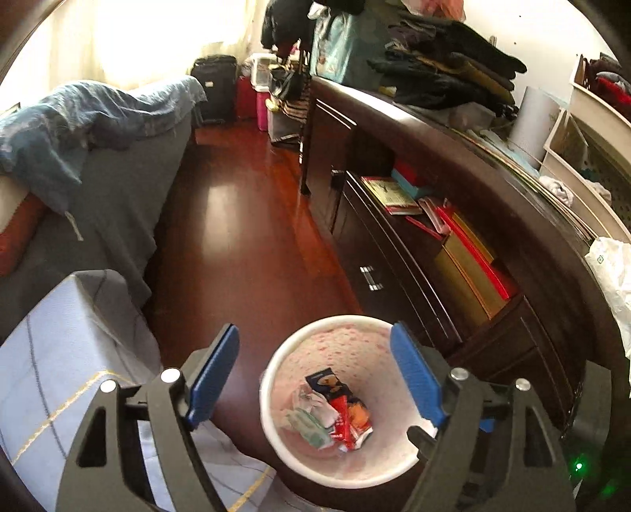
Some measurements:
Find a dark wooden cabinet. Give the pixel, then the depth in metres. (414,276), 0.493 metres
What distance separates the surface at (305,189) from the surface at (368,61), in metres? 0.831 metres
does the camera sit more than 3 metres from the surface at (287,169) No
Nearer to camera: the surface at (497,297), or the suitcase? The surface at (497,297)
